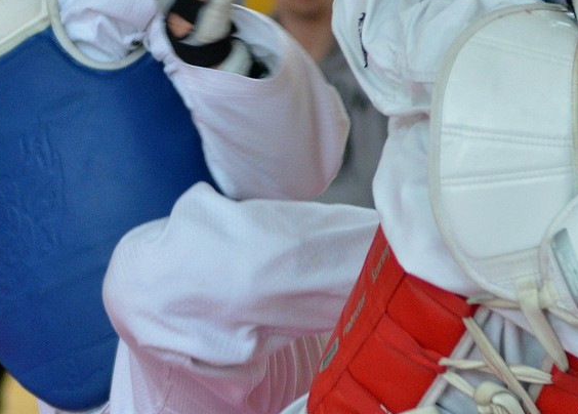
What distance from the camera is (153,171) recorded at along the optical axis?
183 inches

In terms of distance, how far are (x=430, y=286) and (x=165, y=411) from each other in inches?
40.6

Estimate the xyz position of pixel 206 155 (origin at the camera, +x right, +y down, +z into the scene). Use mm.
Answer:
(-126, -79, 4725)

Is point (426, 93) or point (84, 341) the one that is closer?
point (426, 93)

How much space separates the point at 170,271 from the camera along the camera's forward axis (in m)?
4.29

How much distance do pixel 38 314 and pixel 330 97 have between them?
58cm

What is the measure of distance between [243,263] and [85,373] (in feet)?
1.84

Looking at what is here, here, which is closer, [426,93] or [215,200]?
[426,93]

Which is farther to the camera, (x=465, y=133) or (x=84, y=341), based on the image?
(x=84, y=341)

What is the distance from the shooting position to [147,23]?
184 inches

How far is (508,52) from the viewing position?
353 cm

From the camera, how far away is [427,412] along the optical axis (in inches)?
148

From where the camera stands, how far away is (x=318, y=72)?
4.92m

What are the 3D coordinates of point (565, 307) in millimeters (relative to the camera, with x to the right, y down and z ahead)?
(307, 112, 3432)

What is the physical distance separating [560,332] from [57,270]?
1.31 m

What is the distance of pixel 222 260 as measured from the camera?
14.2 ft

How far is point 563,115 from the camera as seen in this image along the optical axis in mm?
3449

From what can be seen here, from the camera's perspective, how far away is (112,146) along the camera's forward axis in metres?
4.64

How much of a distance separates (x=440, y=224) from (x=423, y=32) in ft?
0.94

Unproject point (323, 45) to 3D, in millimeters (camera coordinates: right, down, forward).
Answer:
(82, -387, 7395)

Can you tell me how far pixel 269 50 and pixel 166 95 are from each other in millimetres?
203
